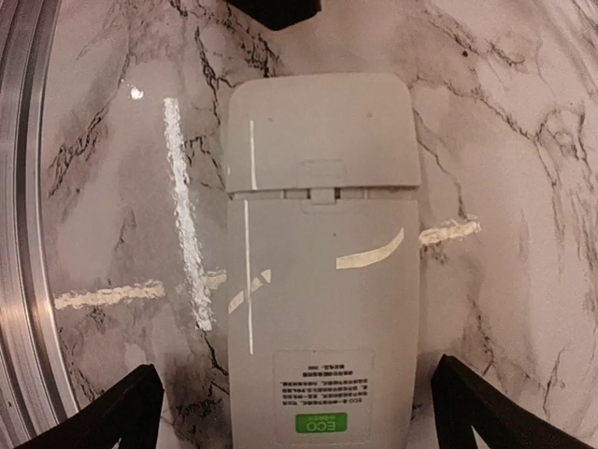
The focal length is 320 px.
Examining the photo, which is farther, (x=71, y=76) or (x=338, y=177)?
(x=71, y=76)

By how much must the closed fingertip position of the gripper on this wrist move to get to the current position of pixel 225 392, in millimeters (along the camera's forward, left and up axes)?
(5, 25, -7)

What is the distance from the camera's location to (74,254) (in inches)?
4.16

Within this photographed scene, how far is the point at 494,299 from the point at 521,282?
0.01 meters

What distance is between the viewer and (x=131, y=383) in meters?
0.08

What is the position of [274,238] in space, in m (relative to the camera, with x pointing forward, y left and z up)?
(0.089, 0.005, -0.004)

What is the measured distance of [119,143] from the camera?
10.9 cm

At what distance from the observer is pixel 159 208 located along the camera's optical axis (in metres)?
0.11

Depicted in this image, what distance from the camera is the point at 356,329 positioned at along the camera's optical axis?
84 millimetres

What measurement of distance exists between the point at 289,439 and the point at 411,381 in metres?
0.04

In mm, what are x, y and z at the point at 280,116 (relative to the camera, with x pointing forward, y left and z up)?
(92, 3, 31)

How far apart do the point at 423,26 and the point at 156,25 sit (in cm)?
11.4

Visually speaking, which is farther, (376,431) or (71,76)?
(71,76)

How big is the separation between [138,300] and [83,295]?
2.6cm

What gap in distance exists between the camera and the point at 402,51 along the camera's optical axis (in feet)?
0.36

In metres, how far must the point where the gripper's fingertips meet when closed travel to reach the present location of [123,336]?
0.07

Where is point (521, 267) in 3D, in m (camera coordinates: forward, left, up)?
(0.099, -0.087, -0.017)

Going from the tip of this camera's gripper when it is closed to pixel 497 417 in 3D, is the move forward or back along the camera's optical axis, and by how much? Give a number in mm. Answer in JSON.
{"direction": "back", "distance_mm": 37}

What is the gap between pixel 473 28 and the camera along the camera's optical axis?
0.359ft

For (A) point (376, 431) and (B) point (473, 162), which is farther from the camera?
(B) point (473, 162)

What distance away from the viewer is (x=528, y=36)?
0.11 m

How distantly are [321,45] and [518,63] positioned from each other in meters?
0.09

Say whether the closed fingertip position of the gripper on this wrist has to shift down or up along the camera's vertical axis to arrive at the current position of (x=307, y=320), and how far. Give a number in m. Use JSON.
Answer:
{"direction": "up", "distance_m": 0.025}

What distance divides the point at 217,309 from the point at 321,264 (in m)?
0.04

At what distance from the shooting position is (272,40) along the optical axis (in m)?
0.11
